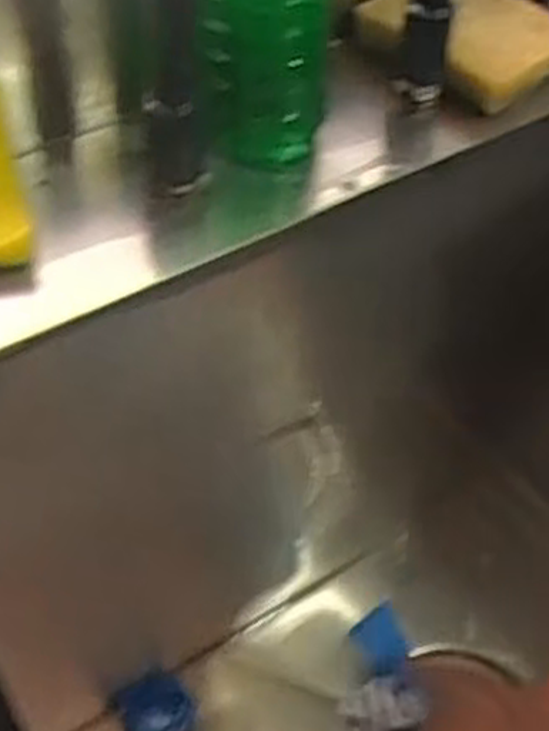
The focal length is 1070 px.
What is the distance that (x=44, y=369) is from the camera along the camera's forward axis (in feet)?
1.524

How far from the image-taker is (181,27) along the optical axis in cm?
46.8

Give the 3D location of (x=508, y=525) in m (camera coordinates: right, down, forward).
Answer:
(0.173, 0.118, 0.801)

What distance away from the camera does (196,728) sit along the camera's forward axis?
70.1 centimetres

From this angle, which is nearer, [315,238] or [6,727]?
[6,727]

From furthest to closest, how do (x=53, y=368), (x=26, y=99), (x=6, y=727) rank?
1. (x=26, y=99)
2. (x=53, y=368)
3. (x=6, y=727)

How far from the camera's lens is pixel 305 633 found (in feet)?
2.441

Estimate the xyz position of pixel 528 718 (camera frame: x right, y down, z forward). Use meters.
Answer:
(0.138, 0.191, 0.594)

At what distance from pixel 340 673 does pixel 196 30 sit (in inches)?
17.41

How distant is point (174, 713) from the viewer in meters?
0.693

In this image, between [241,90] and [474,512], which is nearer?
[241,90]

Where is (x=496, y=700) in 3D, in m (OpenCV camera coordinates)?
(0.132, 0.198, 0.648)

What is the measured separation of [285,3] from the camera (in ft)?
1.519

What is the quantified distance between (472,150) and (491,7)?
3.56 inches

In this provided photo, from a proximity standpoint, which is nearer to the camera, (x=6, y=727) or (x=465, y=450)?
(x=6, y=727)

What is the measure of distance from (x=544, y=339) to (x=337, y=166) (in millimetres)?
271

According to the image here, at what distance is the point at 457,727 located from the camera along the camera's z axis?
663 mm

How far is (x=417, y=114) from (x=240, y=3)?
0.447 feet

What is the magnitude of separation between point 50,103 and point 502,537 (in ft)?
1.543

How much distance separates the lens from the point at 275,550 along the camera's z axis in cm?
79.2

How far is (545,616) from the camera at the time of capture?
81.9 cm

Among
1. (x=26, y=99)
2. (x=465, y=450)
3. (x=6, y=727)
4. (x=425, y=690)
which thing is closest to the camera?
(x=6, y=727)

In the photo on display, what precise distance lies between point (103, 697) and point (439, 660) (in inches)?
8.94
